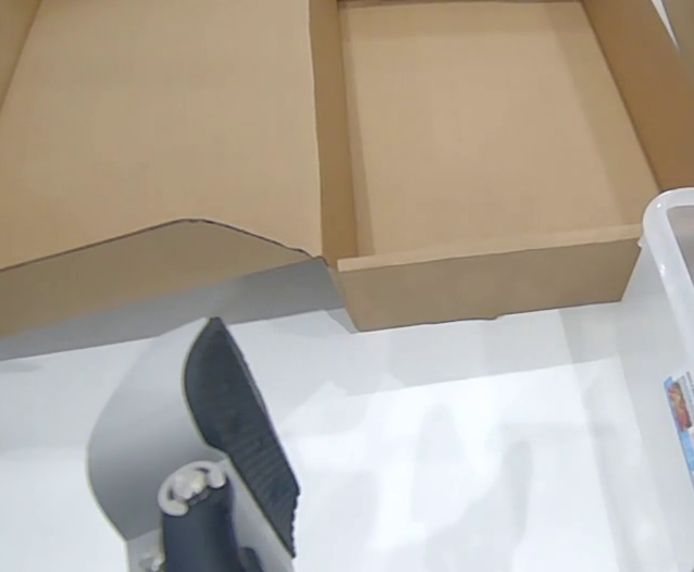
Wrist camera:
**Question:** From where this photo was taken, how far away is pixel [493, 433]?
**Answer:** 251 millimetres

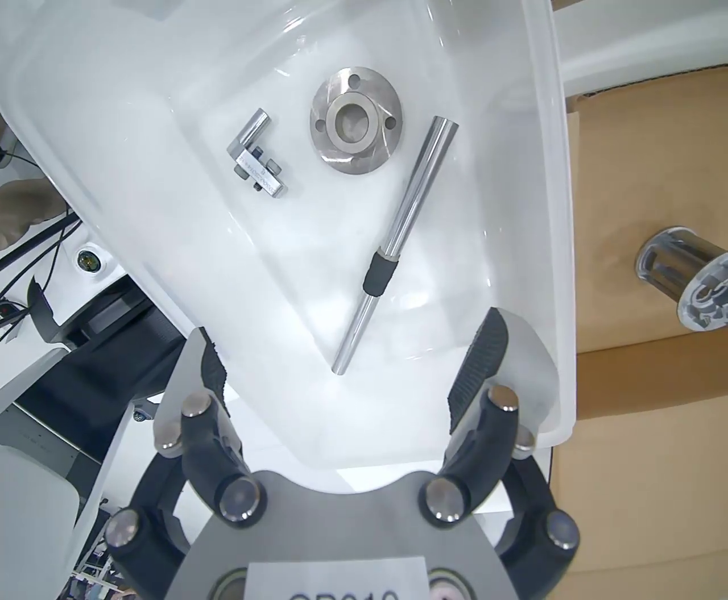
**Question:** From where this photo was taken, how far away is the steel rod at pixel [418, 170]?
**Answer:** 177 millimetres

